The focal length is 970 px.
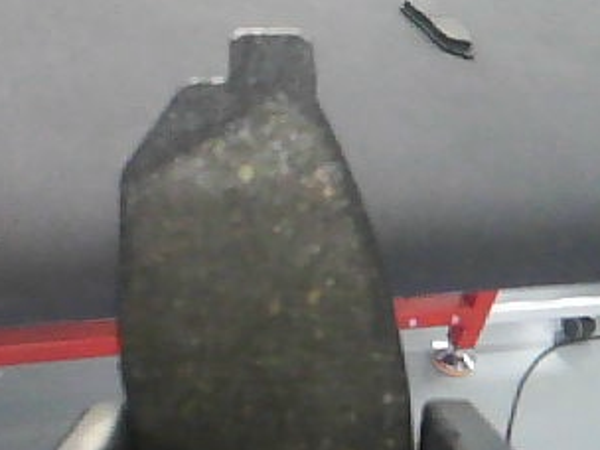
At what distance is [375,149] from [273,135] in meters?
0.587

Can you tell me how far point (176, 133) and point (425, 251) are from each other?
0.527m

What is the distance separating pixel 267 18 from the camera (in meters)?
0.864

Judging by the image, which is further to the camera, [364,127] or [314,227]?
[364,127]

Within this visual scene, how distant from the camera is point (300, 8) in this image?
897 millimetres

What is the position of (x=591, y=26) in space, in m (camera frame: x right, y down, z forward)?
(0.297, -0.203, 1.004)

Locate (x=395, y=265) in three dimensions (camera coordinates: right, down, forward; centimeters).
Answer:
(6.6, 2.8, 67.4)

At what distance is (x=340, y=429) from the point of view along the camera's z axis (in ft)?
0.393

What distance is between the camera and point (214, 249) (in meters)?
0.153

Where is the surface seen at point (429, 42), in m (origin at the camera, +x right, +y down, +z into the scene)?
(0.118, -0.167, 0.894)

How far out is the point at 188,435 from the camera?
0.155 metres

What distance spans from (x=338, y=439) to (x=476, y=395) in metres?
1.721

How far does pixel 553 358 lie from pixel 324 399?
1.912 m

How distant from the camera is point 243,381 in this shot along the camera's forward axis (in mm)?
153

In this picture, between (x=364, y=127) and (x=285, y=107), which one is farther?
(x=364, y=127)

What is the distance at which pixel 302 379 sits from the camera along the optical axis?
12.4 cm

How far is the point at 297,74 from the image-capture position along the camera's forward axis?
13.4cm

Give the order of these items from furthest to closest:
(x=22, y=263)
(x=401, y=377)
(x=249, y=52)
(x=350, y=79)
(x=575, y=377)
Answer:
(x=575, y=377) > (x=350, y=79) > (x=22, y=263) > (x=249, y=52) > (x=401, y=377)

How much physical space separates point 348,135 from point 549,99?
21.8 cm

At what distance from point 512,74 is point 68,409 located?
100.6 cm

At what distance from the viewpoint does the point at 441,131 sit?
756mm

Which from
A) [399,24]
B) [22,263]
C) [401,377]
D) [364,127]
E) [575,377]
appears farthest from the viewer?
[575,377]

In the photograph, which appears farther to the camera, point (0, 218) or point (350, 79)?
point (350, 79)
